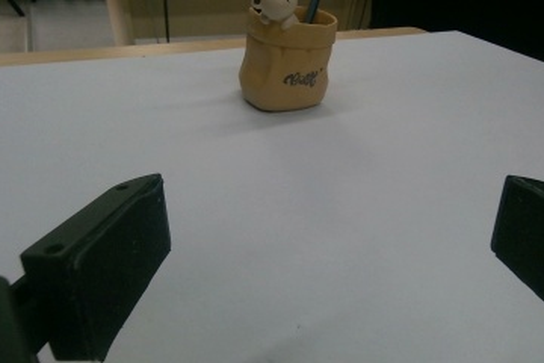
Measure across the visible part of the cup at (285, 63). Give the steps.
Physical span ≈ 7.1 cm
Edge pixels: (278, 111), (291, 25)
Span in the image = √((291 - 278)² + (111 - 25)²) = 87 px
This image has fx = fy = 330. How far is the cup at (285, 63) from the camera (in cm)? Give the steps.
Distance from the camera = focal length · physical span / span in the image = 330 · 7.1 / 87 = 26.9 cm
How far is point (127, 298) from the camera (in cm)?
7.2
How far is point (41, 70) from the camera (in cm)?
31.0
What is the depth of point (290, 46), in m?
0.26
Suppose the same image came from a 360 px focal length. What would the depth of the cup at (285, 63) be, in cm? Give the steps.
Distance from the camera = focal length · physical span / span in the image = 360 · 7.1 / 87 = 29.4 cm
